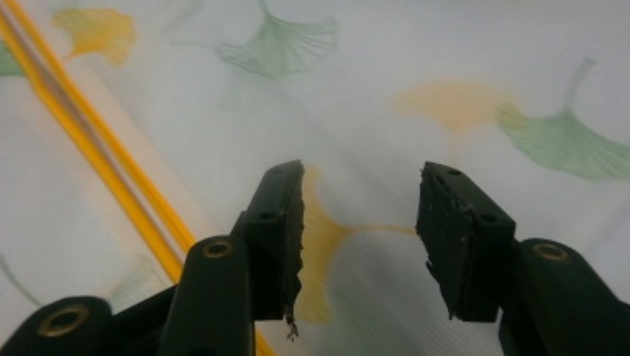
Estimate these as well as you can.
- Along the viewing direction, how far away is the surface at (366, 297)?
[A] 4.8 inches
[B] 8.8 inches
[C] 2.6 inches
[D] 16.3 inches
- A
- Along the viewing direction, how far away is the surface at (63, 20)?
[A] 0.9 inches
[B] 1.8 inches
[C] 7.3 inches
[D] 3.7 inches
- C
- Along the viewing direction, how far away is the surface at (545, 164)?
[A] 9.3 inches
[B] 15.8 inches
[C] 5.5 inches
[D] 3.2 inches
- C
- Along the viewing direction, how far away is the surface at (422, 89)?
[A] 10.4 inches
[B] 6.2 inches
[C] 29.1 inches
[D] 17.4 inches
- B
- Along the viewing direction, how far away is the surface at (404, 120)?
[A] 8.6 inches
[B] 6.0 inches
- B
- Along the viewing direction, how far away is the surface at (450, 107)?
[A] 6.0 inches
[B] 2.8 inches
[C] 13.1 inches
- A
